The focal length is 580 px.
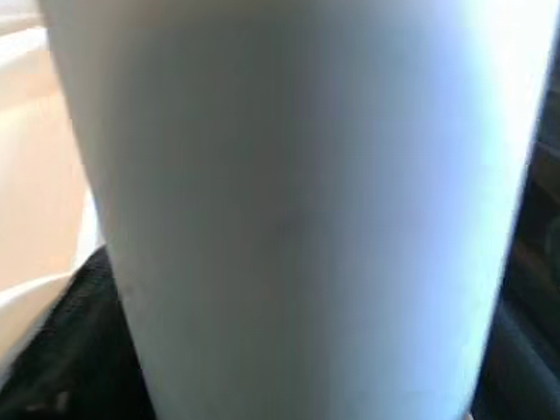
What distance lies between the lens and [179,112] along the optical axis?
0.043 metres

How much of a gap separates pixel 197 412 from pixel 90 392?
0.040 feet

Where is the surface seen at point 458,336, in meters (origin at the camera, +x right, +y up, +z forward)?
(0.018, -0.013, 0.057)

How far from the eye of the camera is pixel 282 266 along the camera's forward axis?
48 millimetres

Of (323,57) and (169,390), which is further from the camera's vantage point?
(169,390)

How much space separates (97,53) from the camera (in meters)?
0.045

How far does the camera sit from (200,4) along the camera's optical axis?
39mm

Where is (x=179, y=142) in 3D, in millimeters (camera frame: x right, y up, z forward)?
(-7, 5, 44)

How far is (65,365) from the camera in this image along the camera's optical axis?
6.4cm

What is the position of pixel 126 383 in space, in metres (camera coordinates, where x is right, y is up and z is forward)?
(-0.016, -0.019, 0.065)

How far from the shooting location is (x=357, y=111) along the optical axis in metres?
0.041

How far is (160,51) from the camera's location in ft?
0.136

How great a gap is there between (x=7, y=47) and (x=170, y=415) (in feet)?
0.934

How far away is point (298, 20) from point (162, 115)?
13 millimetres

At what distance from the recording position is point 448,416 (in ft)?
0.198

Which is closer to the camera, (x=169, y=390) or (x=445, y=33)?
(x=445, y=33)

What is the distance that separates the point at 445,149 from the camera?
1.77 inches
